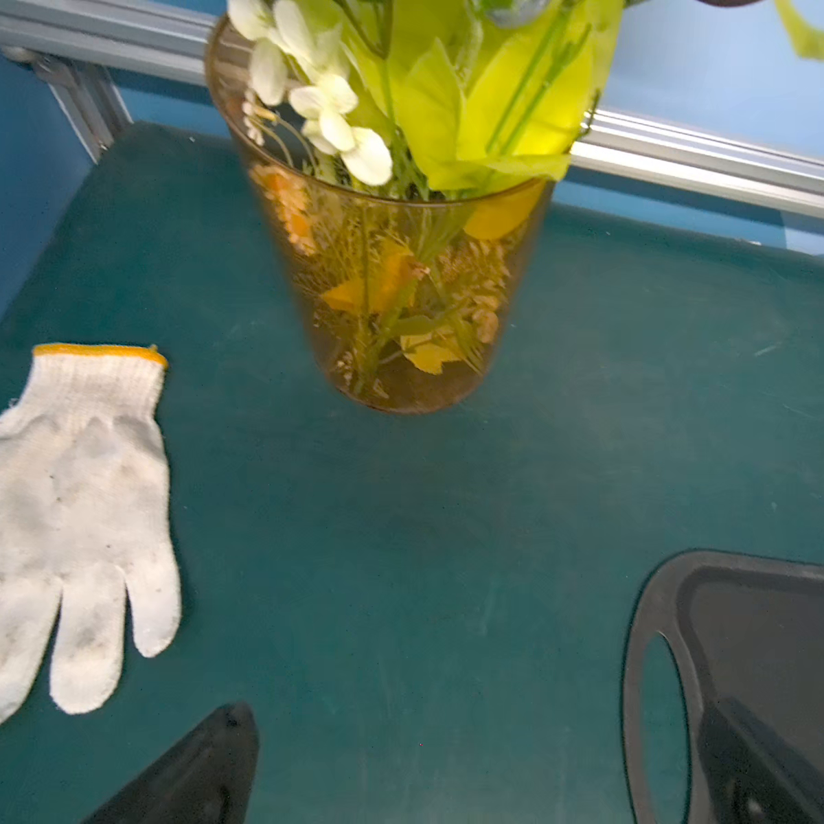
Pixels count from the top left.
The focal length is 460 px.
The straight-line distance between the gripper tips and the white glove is 279 mm.
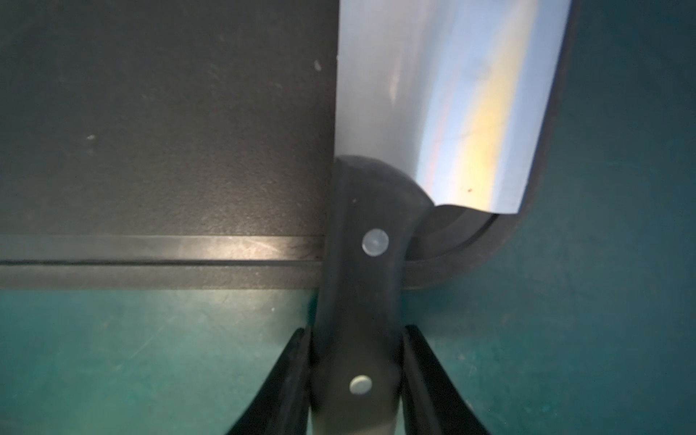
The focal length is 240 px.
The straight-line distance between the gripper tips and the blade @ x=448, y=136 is 80 mm.
